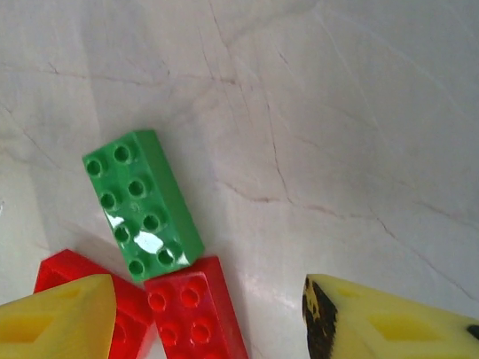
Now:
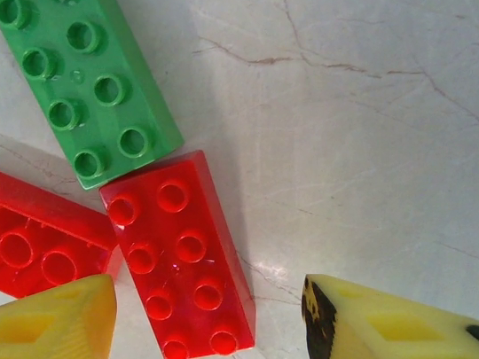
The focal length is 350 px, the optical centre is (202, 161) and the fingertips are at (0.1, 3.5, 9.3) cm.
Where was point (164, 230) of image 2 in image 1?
[184, 318]
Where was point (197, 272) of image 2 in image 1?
[205, 350]
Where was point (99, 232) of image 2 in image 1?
[142, 311]
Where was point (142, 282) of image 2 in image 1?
[169, 351]
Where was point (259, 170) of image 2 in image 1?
[257, 275]
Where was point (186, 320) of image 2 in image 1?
out of view
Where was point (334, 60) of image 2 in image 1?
[311, 204]
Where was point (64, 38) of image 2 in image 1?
[126, 188]
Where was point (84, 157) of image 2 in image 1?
[135, 263]
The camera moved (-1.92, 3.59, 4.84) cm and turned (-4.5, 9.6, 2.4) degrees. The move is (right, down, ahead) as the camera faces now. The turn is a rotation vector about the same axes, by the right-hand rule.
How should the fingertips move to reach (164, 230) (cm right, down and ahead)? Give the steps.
Match in image 1: (184, 318)
Lens distortion: small
Corrected for the turn = (184, 318) rotated by (4.5, -9.6, -2.4) degrees = (132, 291)
Shift in y = 291 − 230 = 61 px
Pixels from centre = 291 − 161 = 130 px
Depth = (focal length × move down − pixels from centre × move ahead) / shift = (350 × 3.59 − 130 × 4.84) / 61 = (1256.5 − 629.2) / 61 = 627.3 / 61 = 10.3 cm
Right of the camera = (x − centre x) × depth / focal length = (164 − 202) × 10.3 / 350 = -1.1 cm
Down from the camera = (y − centre y) × depth / focal length = (230 − 161) × 10.3 / 350 = 2.0 cm
From the fingertips = (right, down, depth) − fingertips = (-1.1, 2.0, 10.3) − (0.1, 3.5, 9.3) = (-1.2, -1.5, 1.0) cm
If I closed now, would that point be between the fingertips? no
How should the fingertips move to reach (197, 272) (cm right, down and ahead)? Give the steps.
Match in image 1: (205, 350)
Lens distortion: small
Corrected for the turn = (205, 350) rotated by (4.5, -9.6, -2.4) degrees = (154, 319)
Shift in y = 319 − 272 = 47 px
Pixels from centre = 319 − 161 = 158 px
Depth = (focal length × move down − pixels from centre × move ahead) / shift = (350 × 3.59 − 158 × 4.84) / 47 = (1256.5 − 764.72) / 47 = 491.78 / 47 = 10.5 cm
Right of the camera = (x − centre x) × depth / focal length = (197 − 202) × 10.5 / 350 = -0.1 cm
Down from the camera = (y − centre y) × depth / focal length = (272 − 161) × 10.5 / 350 = 3.3 cm
From the fingertips = (right, down, depth) − fingertips = (-0.1, 3.3, 10.5) − (0.1, 3.5, 9.3) = (-0.2, -0.2, 1.2) cm
If I closed now, would that point be between the fingertips? maybe
